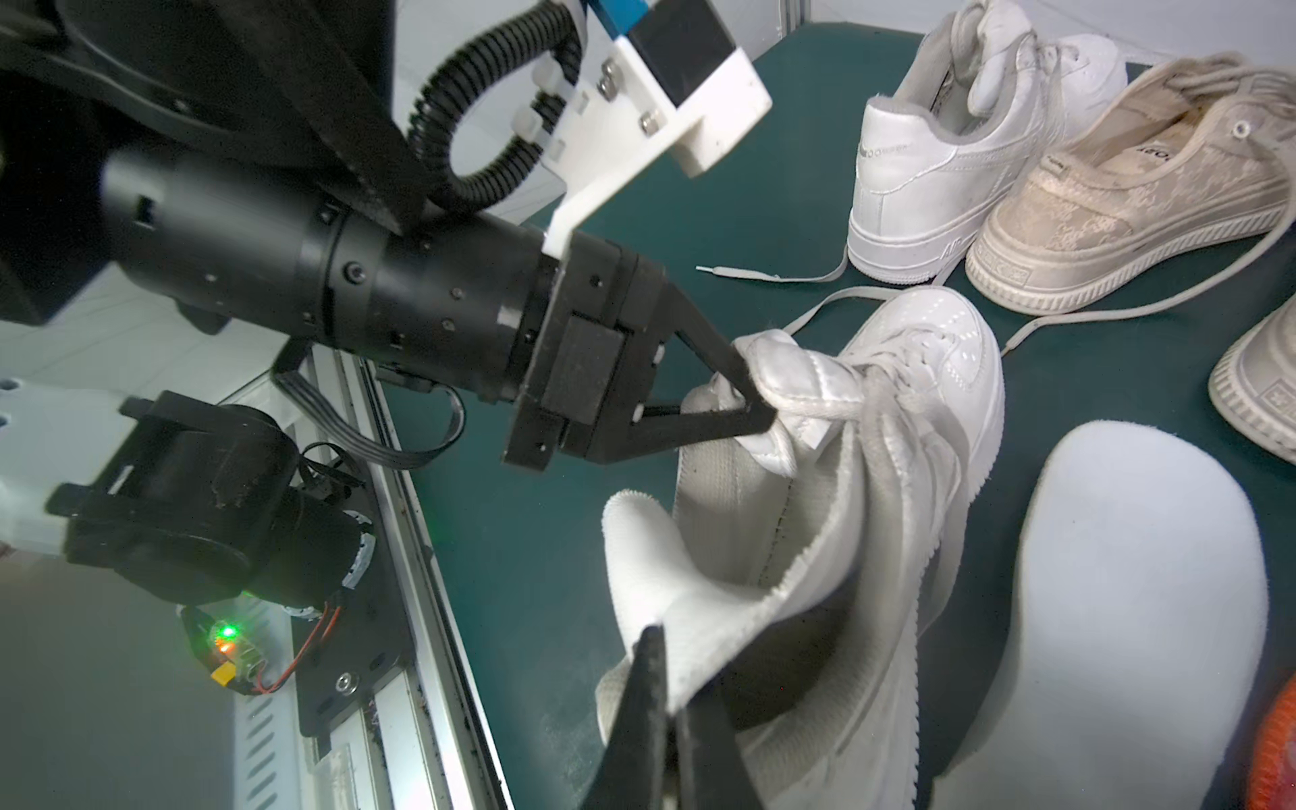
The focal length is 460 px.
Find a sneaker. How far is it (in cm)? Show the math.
Location: (996, 94)
Edges: (864, 114), (979, 227)
Apparent size = sqrt((979 - 864)^2 + (227 - 114)^2) = 161 px
Actual size ≈ 10.6 cm
Distance = focal length * actual size / apparent size = 460 * 10.6 / 161 = 30.3 cm
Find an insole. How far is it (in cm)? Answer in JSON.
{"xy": [1109, 715], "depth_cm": 18.0}
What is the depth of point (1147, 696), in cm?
17.9
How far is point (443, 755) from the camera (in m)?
0.253
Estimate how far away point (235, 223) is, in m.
0.112
